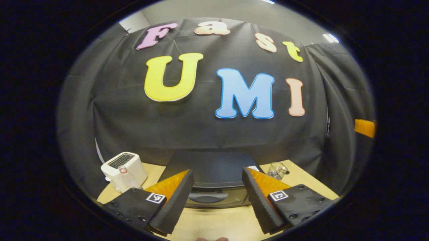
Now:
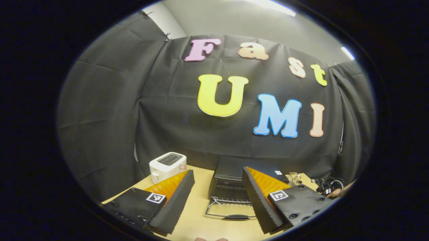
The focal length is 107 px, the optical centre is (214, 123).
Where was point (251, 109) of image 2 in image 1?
[210, 88]
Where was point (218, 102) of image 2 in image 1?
[166, 85]
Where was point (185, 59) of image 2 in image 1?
[137, 47]
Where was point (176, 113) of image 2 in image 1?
[125, 106]
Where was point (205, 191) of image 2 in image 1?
hidden
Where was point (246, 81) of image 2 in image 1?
[201, 56]
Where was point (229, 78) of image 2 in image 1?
[180, 56]
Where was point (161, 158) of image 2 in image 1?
[113, 161]
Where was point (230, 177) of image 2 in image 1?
hidden
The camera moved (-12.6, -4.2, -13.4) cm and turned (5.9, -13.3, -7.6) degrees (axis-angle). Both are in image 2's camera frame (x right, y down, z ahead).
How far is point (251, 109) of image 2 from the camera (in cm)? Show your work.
In image 1: (210, 88)
Lens distortion: too large to triangulate
Depth by eye ≈ 67.1 cm
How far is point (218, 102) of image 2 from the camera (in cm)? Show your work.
In image 1: (166, 85)
Lens distortion: too large to triangulate
Depth by eye ≈ 72.2 cm
